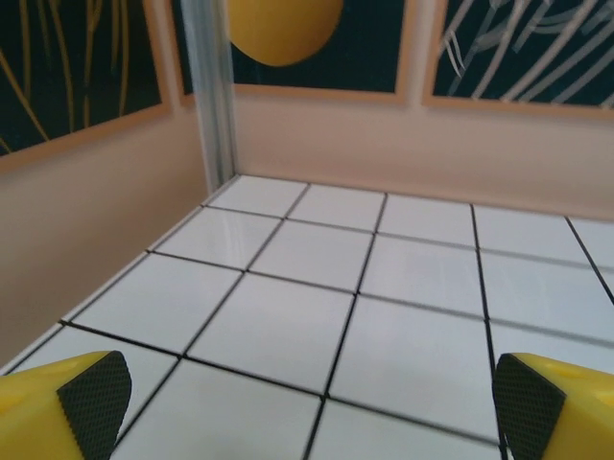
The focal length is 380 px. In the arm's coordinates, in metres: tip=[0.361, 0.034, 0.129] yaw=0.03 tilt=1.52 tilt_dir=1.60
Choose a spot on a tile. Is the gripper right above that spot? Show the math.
Tile: pixel (275, 330)
Where the gripper would land: below the picture
Gap right in the picture ~ -0.023 m
Gap up in the picture ~ 0.140 m
Picture right, in the arm's axes = (cos(yaw), sin(yaw)) = (cos(0.03), sin(0.03)) = (1.000, 0.030)
Picture up, in the arm's axes = (-sin(yaw), cos(yaw)) = (-0.030, 1.000)
Move = gap right * picture right + gap up * picture up = -0.023 * (1.000, 0.030) + 0.140 * (-0.030, 1.000) = (-0.027, 0.139) m
Goal = tip + move = (0.361, 0.034) + (-0.027, 0.139) = (0.334, 0.173) m
Length of the move = sqrt((-0.027)**2 + 0.139**2) = 0.142 m
Lined up (within 0.02 m)? 0.142 >= 0.02, so no
